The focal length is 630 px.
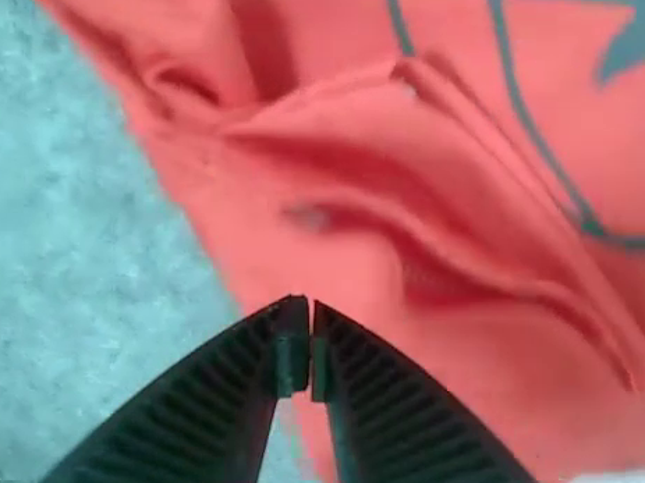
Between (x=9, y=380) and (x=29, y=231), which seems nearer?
(x=29, y=231)

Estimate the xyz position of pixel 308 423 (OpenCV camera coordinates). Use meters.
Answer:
(-0.004, 0.057, 0.198)

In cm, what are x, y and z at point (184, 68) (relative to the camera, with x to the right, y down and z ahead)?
(-2.9, -3.7, 13.3)

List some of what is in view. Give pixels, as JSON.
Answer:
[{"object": "shirt", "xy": [491, 201]}]

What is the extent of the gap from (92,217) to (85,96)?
0.034 metres

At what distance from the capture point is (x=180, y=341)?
0.188 m

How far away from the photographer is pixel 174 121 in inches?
5.47

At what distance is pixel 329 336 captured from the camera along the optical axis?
0.401 ft

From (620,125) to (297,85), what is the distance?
0.069m

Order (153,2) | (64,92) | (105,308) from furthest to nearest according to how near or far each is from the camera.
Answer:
(105,308) > (64,92) > (153,2)

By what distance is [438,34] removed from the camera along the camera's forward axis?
0.125 meters

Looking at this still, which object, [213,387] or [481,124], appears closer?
[213,387]

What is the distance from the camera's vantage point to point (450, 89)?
127mm

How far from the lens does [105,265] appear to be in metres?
0.178

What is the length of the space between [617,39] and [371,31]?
0.164 feet

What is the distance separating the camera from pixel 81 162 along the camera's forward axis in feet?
0.529

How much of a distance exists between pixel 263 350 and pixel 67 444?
142 mm

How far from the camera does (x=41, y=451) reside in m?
0.229
